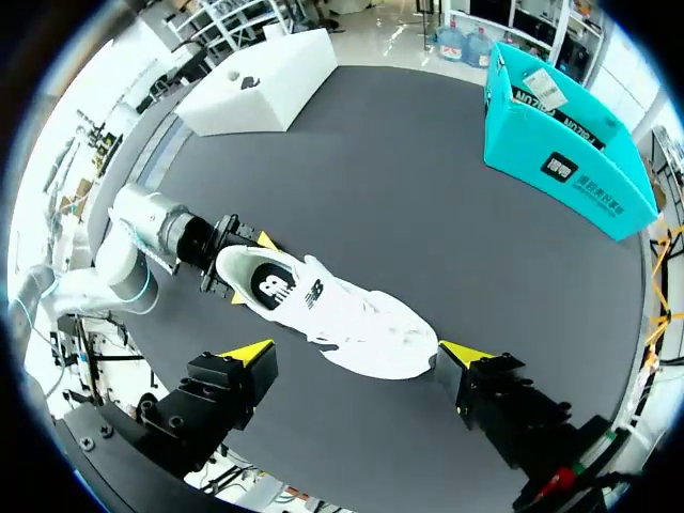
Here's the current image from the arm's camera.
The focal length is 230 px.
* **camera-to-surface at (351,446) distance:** 10.4 inches.
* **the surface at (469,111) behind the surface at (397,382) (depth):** 3.0 inches.
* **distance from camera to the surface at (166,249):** 10.3 inches.
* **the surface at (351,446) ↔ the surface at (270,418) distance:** 5.5 inches.
